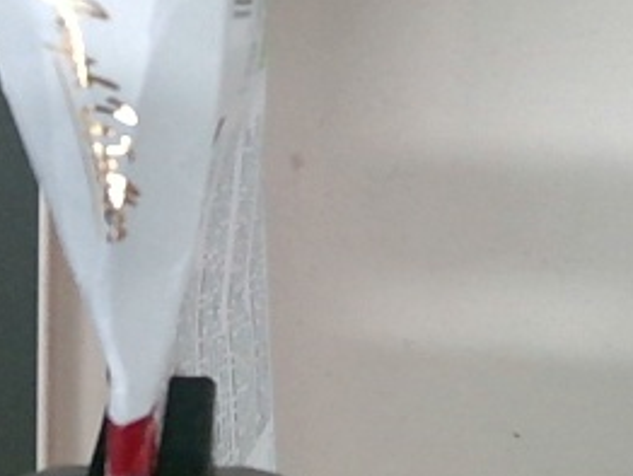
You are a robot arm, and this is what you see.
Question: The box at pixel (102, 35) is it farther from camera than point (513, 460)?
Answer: no

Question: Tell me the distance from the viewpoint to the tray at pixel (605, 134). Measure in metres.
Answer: about 0.269 m

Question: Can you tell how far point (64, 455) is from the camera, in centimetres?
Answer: about 27.3 cm

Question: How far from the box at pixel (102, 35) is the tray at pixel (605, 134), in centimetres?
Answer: about 18.7 cm

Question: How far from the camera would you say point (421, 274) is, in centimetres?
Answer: about 27.4 cm

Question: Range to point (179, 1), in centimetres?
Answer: about 11.9 cm

